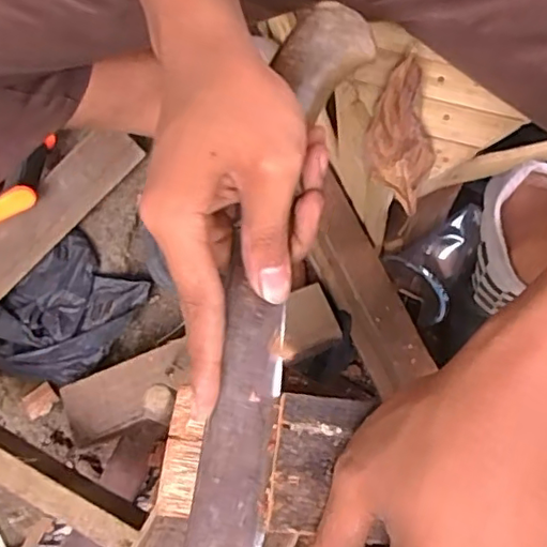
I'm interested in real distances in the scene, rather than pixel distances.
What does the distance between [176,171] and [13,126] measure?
0.253m

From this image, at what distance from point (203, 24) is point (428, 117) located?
0.748 ft

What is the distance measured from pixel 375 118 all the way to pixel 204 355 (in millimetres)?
255

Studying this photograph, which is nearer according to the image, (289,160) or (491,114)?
(289,160)

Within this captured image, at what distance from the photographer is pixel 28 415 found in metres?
0.693

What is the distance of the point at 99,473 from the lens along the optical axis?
0.685 meters

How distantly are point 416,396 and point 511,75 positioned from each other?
0.692ft

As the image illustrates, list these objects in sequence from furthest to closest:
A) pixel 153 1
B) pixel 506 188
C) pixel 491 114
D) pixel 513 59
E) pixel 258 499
pixel 506 188 > pixel 491 114 > pixel 513 59 > pixel 153 1 > pixel 258 499

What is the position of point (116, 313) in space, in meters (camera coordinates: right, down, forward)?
(-0.172, 0.045, 0.714)

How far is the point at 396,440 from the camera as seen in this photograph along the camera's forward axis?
0.769 feet

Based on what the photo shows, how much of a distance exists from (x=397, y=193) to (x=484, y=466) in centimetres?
27.2

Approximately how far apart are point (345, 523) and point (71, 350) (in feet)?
1.689

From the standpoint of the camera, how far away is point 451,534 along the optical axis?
21.2 cm

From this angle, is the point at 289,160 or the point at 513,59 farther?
the point at 513,59

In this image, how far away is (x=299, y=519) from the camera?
259 mm

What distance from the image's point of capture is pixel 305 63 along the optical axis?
0.328 metres

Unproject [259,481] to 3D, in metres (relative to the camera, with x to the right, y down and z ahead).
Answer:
(-0.005, 0.090, 0.271)

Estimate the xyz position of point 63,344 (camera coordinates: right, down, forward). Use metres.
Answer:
(-0.222, 0.076, 0.692)

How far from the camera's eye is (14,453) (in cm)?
56.8

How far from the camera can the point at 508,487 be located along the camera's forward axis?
0.217 meters

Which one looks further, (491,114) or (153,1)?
(491,114)

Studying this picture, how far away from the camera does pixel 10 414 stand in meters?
0.709

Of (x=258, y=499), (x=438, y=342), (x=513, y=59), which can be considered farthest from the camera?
(x=438, y=342)
